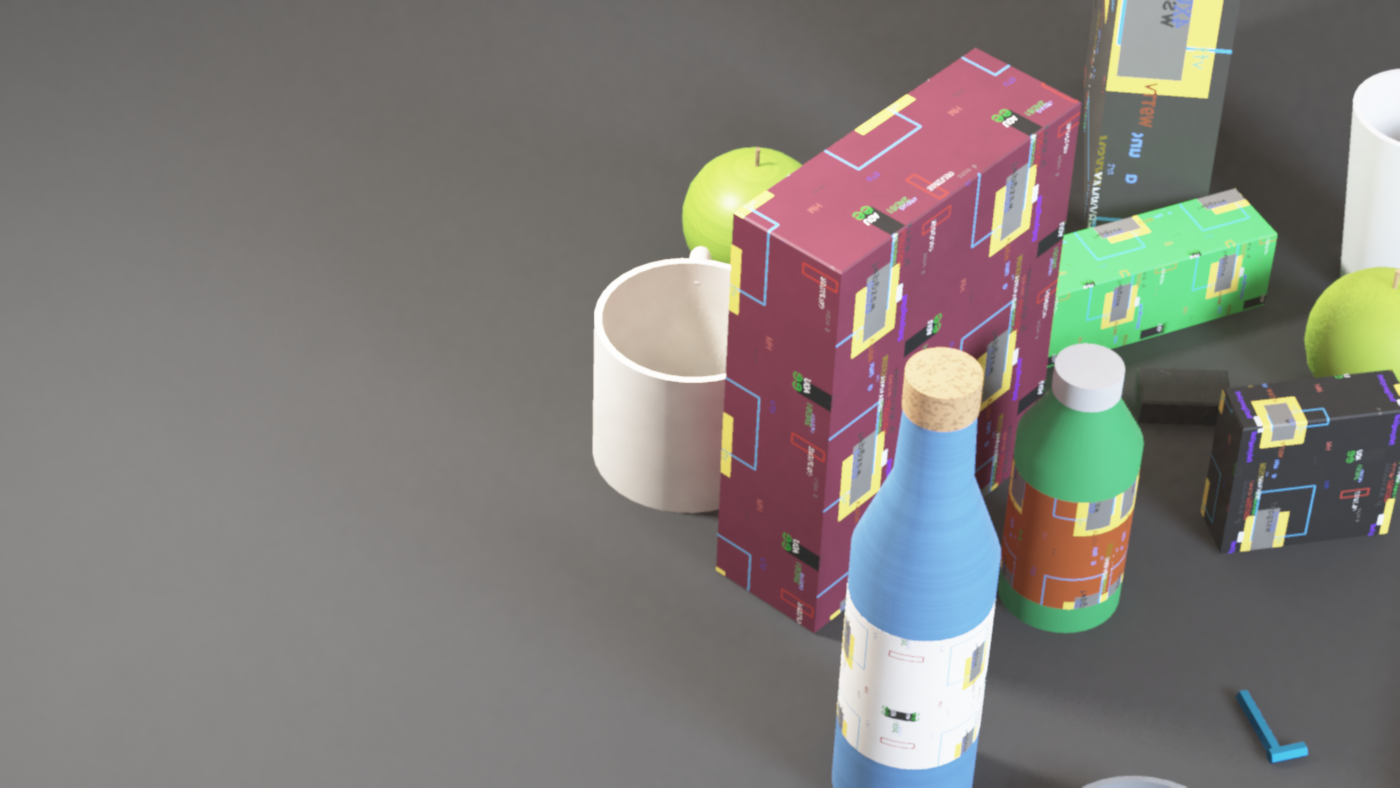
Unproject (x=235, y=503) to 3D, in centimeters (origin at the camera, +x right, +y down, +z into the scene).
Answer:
(-21.5, 5.1, 157.4)

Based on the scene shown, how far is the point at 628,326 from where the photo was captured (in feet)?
5.247

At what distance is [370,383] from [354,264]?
9.1 cm

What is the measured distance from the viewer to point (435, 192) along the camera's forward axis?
1753 millimetres

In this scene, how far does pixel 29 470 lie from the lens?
1586 mm

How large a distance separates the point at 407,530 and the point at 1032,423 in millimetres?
296

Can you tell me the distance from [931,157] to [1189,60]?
25.2cm

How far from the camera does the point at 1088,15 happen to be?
1890 millimetres

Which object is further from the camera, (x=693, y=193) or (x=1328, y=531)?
(x=693, y=193)

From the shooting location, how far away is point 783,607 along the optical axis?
5.011 feet

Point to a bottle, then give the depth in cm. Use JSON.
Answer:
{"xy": [1071, 496], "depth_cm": 147.3}

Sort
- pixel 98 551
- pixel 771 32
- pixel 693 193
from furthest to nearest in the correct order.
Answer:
pixel 771 32
pixel 693 193
pixel 98 551

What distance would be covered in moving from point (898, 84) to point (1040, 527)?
41.4cm

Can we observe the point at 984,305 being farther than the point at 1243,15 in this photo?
No

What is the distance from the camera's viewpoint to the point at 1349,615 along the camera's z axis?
1.541 m

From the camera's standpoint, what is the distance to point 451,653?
1506mm

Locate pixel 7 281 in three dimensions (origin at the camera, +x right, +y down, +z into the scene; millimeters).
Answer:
(-343, -56, 1688)

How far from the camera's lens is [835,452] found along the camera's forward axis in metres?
1.454
